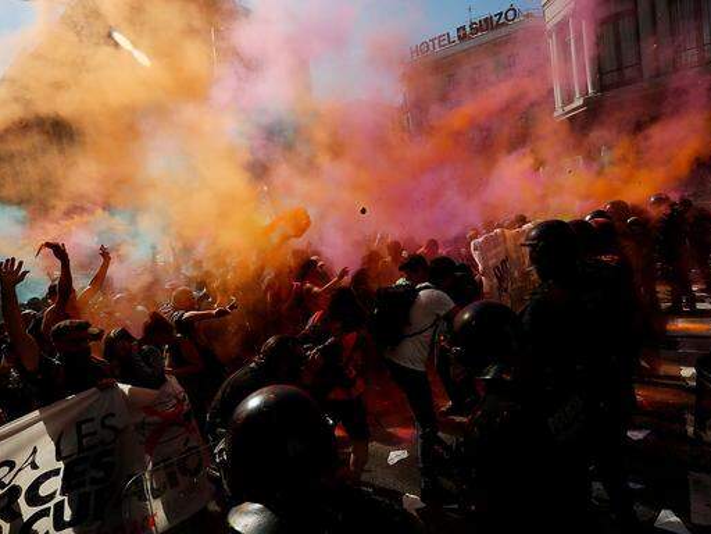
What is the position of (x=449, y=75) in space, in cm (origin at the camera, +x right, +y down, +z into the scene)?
(610, -1240, 3334)

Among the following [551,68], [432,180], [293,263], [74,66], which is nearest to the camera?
[293,263]

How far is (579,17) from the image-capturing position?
21.1m

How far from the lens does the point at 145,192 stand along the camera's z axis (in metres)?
10.1

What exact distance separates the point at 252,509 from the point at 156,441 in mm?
2753

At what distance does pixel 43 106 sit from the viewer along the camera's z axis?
996 centimetres

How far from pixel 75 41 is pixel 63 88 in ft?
3.01

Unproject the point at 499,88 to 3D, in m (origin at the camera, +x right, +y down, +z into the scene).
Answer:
(7.96, -9.87, 28.29)

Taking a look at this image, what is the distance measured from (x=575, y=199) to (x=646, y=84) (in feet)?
17.6

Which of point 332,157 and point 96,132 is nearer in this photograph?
point 96,132

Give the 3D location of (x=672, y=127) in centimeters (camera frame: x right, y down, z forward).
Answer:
(1136, -500, 1805)

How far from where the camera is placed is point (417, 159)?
16651 millimetres

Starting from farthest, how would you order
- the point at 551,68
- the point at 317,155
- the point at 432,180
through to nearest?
the point at 551,68 > the point at 432,180 > the point at 317,155

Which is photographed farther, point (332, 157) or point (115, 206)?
point (332, 157)

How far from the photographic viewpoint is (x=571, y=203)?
1817 centimetres

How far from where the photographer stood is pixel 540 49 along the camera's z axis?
90.6 feet

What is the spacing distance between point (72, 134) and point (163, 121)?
6.92 ft

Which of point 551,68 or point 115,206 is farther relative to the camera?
point 551,68

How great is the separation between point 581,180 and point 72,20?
1675 cm

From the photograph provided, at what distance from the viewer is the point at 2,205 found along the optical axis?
40.6ft

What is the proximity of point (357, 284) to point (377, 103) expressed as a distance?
8380mm

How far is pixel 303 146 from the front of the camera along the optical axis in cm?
1261

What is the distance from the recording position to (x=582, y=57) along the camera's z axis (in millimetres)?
21132
